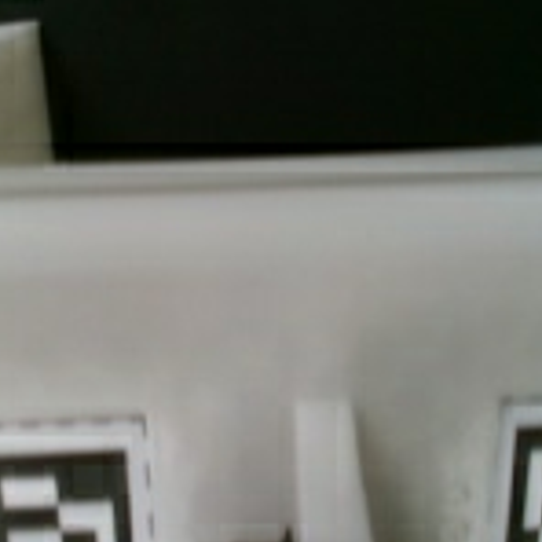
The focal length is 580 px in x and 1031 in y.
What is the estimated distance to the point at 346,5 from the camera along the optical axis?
0.418ft

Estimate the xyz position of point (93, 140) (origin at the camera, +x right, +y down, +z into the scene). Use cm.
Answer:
(-4.2, -1.7, 13.7)

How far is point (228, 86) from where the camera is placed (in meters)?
0.13

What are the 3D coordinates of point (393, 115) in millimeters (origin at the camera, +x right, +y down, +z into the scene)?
(28, -20, 131)

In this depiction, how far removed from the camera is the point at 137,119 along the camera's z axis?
0.444ft

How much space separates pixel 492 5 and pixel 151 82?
0.250 ft

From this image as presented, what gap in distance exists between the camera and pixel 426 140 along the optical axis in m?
0.13

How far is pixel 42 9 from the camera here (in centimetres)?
13.2

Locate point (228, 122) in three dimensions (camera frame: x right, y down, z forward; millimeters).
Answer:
(-10, -19, 134)

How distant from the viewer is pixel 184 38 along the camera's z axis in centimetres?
13.1

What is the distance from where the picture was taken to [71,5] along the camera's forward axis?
0.13 metres

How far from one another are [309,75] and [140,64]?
0.126 feet

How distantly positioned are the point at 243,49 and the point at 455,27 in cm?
4.7

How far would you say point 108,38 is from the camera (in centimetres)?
13.2

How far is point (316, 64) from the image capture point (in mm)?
130
